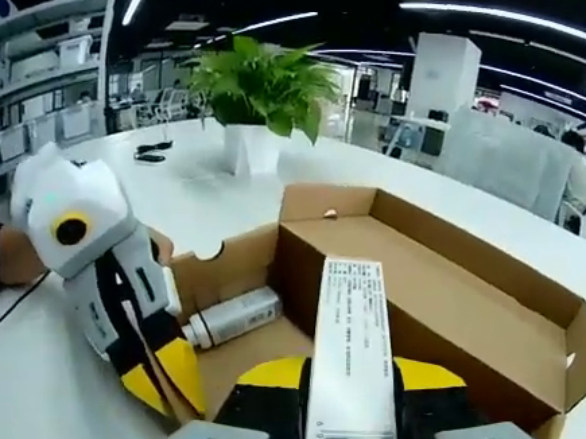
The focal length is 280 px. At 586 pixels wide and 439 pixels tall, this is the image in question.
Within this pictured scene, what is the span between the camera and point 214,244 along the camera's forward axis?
411mm

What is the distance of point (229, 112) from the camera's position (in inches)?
23.55

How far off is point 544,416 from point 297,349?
218 mm

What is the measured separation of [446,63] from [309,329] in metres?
5.36

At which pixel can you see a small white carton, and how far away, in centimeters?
(350, 377), 8.0 centimeters

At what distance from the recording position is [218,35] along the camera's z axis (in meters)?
5.24

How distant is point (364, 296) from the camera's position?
108mm

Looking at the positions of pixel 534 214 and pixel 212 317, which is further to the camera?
pixel 534 214

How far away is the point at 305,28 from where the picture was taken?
4851mm

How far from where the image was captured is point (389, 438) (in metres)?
0.06

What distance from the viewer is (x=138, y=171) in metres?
0.72

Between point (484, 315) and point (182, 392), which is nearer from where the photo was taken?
point (182, 392)

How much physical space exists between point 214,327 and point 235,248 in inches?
2.97

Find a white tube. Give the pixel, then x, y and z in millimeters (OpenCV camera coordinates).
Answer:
(232, 315), at (-59, 89, 251)

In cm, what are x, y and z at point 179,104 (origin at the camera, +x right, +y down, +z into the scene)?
(-233.9, -230.6, 507.6)

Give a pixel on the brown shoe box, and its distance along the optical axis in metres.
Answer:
(468, 283), 0.239 metres

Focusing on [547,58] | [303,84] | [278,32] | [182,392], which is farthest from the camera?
[278,32]

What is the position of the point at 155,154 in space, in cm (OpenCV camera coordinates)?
(-47.8, -22.5, 87.9)

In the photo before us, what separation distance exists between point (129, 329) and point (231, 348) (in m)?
0.11

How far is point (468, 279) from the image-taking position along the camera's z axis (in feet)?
0.82
